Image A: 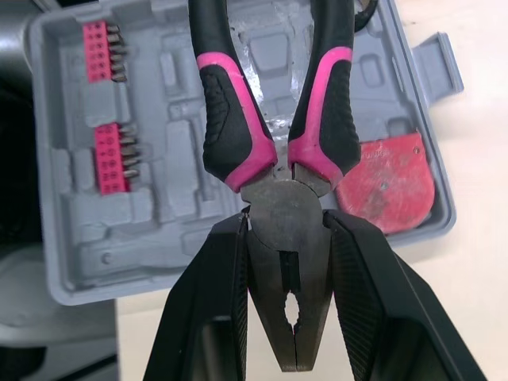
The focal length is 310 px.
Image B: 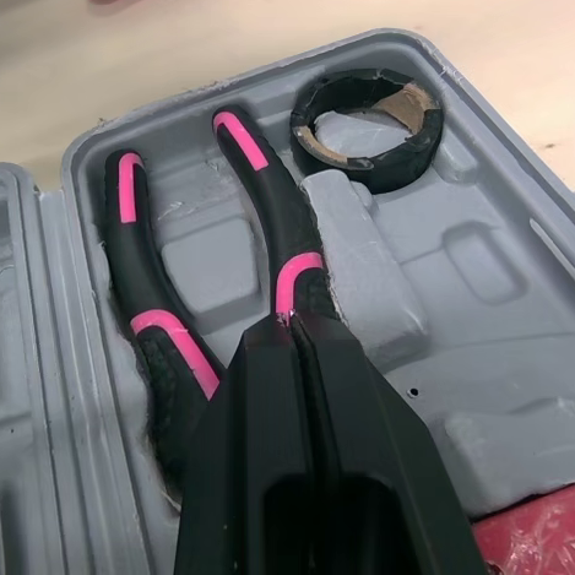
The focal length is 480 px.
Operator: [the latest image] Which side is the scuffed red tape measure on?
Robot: Right.
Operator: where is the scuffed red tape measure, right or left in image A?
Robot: Right.
